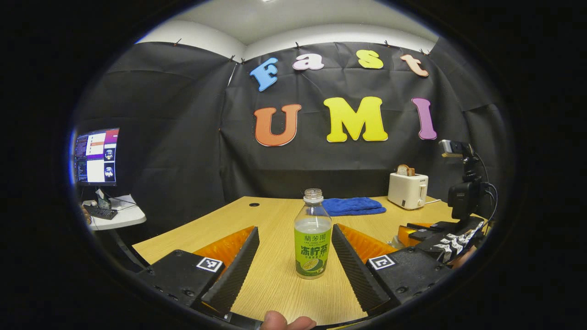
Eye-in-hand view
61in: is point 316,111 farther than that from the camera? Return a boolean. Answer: False
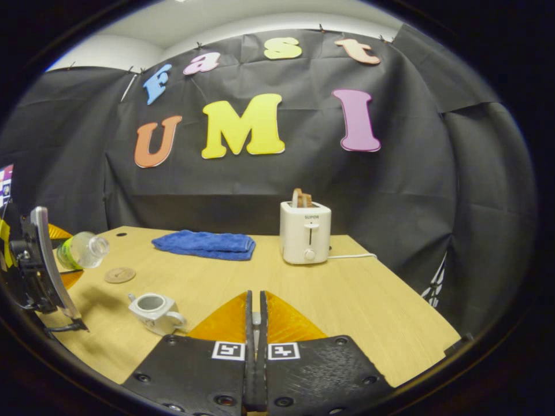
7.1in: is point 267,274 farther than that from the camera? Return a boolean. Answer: True
